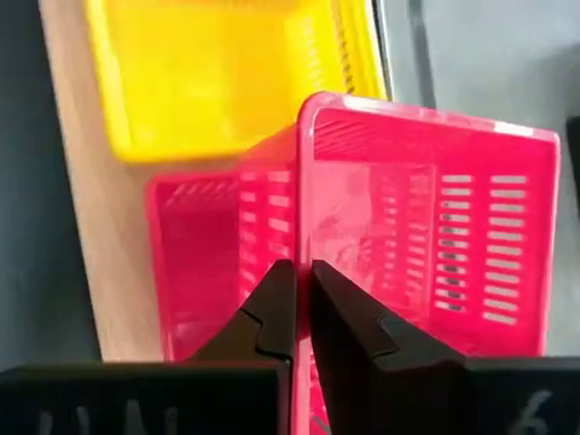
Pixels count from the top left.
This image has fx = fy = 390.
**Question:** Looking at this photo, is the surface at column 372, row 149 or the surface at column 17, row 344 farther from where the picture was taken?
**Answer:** The surface at column 17, row 344.

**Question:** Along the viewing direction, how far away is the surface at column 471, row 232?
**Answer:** 20.2 cm.

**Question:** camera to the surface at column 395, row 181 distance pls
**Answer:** 20.8 cm.

